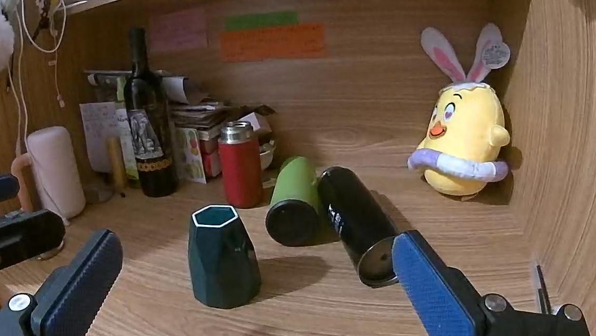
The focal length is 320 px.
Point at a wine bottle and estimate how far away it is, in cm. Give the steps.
Location: (146, 104)
Edges: (127, 115), (167, 108)
Span in pixels = √((167 - 127)² + (115 - 108)²) = 41 px
Real span ≈ 6.9 cm
Distance = focal length × real span / span in pixels = 320 × 6.9 / 41 = 53.9 cm
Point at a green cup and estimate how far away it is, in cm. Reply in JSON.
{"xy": [292, 221], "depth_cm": 37.2}
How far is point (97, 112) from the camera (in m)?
0.579
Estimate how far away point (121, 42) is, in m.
0.687
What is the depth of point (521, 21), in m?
0.305
